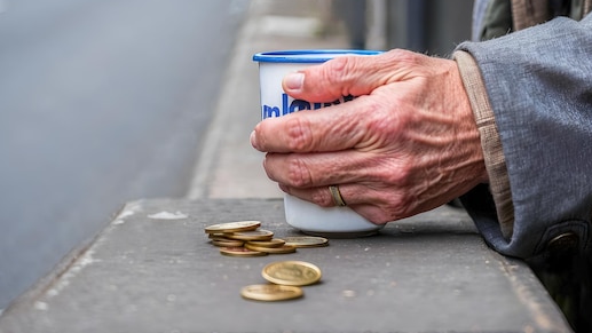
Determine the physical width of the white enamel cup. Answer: Best guess: 3.2 in.
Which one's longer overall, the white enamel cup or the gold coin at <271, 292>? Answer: The white enamel cup is the larger one.
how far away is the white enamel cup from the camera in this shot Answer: 36.8 in, roughly.
